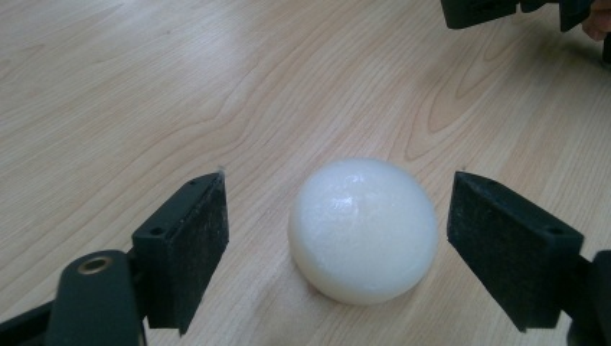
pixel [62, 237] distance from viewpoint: 16.5 cm.
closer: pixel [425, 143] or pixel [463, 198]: Pixel [463, 198].
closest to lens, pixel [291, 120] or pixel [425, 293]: Pixel [425, 293].
